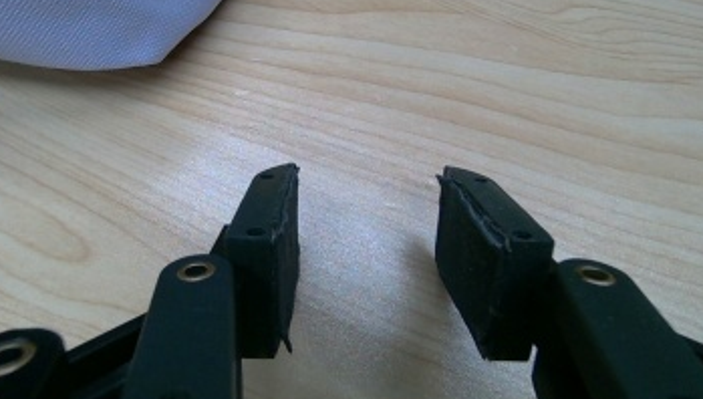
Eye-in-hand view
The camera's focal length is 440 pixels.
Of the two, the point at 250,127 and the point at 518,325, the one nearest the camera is the point at 518,325.
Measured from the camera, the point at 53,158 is 11.8 cm away.
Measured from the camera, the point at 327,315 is 10.4 cm away.
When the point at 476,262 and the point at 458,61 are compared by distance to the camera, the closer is the point at 476,262.
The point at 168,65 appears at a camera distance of 13.9 cm.
